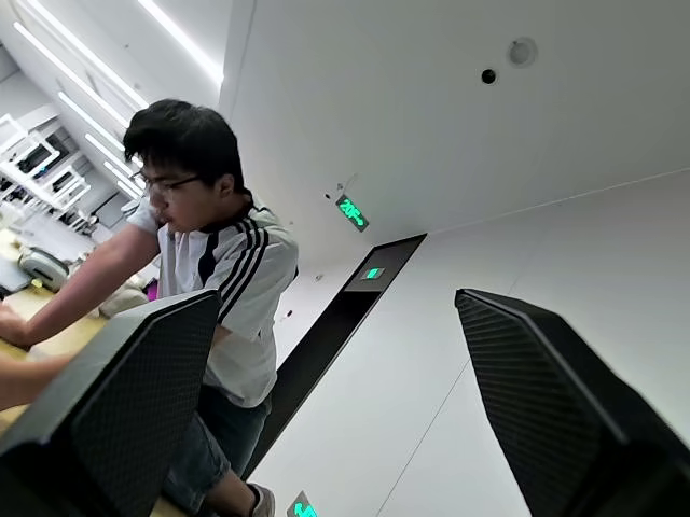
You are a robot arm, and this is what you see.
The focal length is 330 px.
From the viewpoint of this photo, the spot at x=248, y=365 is 92.6 centimeters away.
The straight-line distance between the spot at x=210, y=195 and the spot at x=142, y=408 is 76.7 centimeters.
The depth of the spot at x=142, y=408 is 6.7 centimeters.
